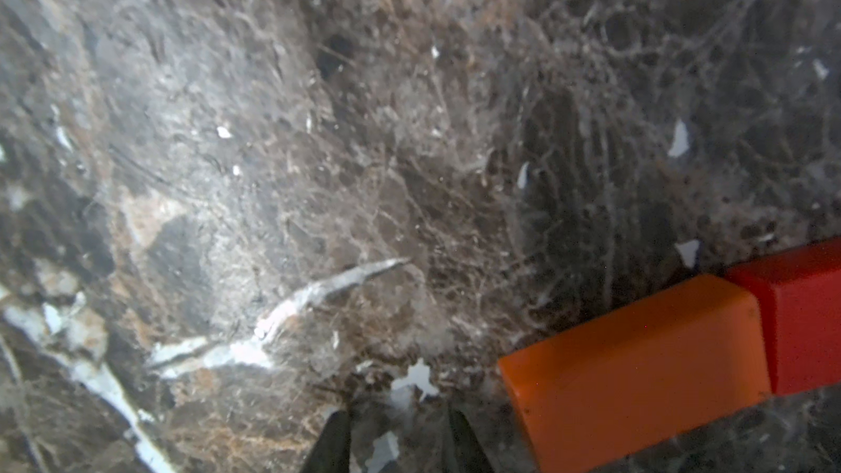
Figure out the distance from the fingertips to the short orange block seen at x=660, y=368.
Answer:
Around 2.7 in
